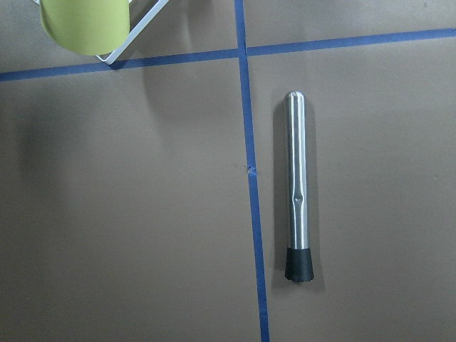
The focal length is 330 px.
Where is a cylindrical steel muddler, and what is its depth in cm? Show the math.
Pixel: (298, 268)
Endpoints: (298, 92), (299, 281)
Apparent span = sqrt((299 - 298)**2 + (281 - 92)**2) = 189 px
Physical span ~ 20.5 cm
Distance = focal length * physical span / apparent span = 330 * 20.5 / 189 = 35.8 cm
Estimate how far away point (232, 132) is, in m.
0.380
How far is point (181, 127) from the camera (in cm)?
38.2
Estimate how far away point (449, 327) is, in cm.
37.9
